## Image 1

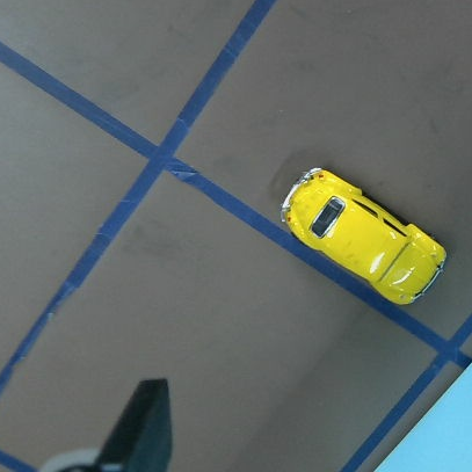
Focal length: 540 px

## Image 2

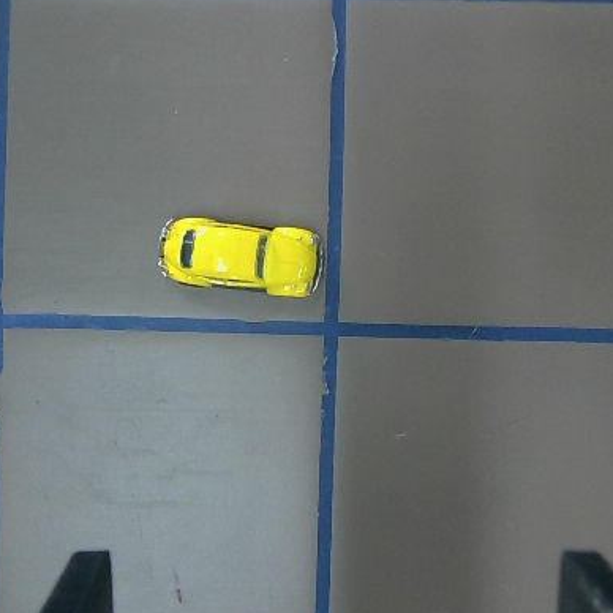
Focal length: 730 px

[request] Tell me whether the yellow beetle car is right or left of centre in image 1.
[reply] right
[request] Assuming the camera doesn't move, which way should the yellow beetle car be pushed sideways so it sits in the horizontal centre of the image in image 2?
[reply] right
